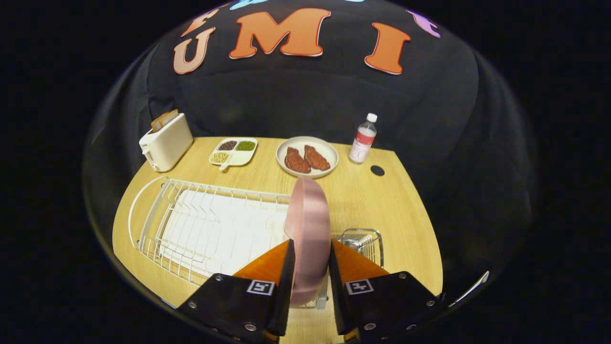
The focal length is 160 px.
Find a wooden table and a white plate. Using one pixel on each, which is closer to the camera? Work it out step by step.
Wooden table: at (391, 210), depth ≈ 37.0 cm
White plate: at (307, 141), depth ≈ 52.1 cm
Depths: 37.0 < 52.1
Closer to the camera: wooden table
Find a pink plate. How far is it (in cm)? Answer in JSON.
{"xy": [307, 224], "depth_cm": 11.4}
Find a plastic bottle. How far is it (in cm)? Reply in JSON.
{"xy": [363, 139], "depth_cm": 41.5}
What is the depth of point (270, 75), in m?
0.406
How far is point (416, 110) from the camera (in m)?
0.465
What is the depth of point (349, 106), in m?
0.492
